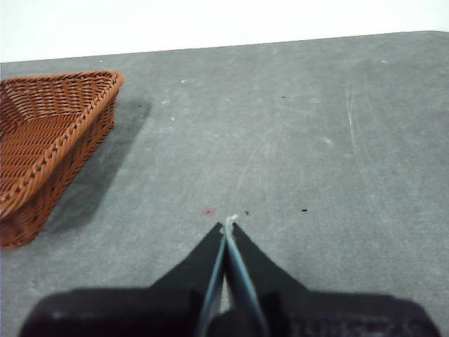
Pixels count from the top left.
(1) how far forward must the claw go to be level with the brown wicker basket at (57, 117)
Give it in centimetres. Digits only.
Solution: 34.2
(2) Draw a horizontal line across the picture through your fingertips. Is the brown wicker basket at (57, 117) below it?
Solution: no
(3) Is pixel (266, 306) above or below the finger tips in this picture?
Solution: below
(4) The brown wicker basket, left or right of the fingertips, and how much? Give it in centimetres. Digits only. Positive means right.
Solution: -25.0
